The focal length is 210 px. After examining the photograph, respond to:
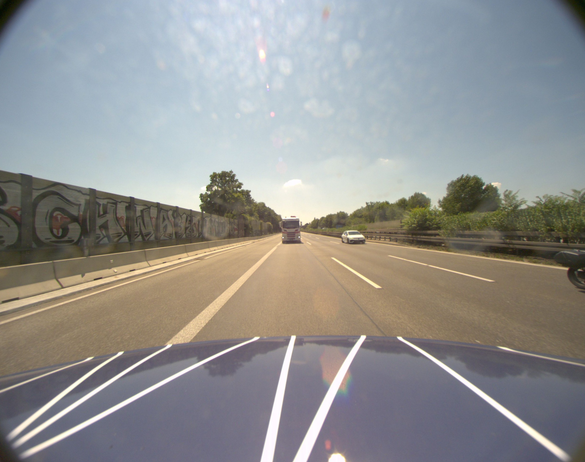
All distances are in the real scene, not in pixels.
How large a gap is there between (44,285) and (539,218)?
57.6 feet

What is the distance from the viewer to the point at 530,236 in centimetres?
872

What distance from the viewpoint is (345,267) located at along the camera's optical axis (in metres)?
9.26

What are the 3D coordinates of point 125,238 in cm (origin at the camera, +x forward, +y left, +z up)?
(976, 792, -34)

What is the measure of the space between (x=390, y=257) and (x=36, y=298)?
13.9 meters

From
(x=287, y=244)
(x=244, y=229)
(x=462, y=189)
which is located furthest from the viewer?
(x=462, y=189)

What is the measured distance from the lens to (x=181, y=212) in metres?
14.7

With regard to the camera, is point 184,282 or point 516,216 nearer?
point 184,282

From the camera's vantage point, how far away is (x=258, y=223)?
51846mm

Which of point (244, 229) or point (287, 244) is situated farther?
point (244, 229)

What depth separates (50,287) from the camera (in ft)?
18.4

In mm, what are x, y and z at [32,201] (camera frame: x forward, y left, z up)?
(6330, 7948, 900)

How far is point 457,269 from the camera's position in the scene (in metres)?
8.30

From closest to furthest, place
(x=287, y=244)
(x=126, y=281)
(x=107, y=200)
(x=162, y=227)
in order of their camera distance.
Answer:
(x=126, y=281) < (x=107, y=200) < (x=162, y=227) < (x=287, y=244)

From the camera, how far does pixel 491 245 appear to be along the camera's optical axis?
6.53 meters

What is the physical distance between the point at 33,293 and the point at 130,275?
3.04 meters

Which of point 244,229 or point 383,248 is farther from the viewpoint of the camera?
point 244,229

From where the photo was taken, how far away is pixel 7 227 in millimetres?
5766

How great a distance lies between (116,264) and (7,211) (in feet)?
9.86

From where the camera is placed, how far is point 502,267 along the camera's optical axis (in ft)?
21.0

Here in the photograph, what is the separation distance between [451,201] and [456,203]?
2.41 m

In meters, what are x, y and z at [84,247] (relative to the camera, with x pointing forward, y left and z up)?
(6.92, 6.98, -0.56)

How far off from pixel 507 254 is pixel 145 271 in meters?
13.2
